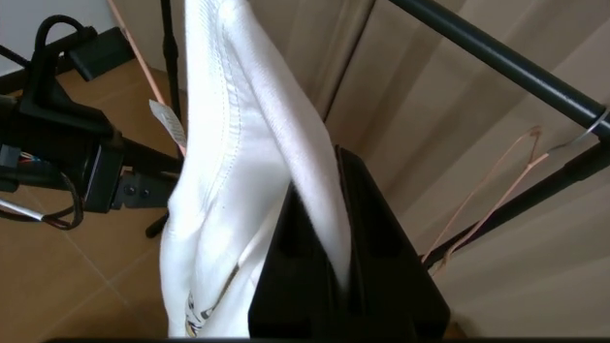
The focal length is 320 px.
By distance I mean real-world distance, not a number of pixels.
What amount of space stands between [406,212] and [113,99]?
1.59 meters

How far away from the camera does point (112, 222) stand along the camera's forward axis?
1241 millimetres

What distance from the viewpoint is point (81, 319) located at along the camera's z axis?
3.408 feet

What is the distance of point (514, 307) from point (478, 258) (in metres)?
0.26

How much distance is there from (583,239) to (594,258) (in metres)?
0.07

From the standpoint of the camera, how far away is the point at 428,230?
1140 millimetres

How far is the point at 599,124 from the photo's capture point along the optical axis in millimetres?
282

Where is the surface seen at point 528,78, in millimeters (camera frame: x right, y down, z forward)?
(212, -88, 295)

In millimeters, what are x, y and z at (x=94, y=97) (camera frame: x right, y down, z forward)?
(-1120, -396, 1646)

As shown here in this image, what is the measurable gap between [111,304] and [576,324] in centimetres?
155.3

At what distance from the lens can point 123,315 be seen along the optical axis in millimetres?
1086

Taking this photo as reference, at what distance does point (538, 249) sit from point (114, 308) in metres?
1.38

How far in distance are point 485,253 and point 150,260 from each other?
1.21 m

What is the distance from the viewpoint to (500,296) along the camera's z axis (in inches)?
44.53

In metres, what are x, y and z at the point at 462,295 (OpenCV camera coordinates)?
(0.639, 0.503, 1.265)

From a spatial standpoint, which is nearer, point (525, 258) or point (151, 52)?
point (525, 258)

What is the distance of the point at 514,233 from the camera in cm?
91.3

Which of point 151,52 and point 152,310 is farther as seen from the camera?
point 151,52

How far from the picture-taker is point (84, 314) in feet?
3.44

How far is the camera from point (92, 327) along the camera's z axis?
3.409 ft
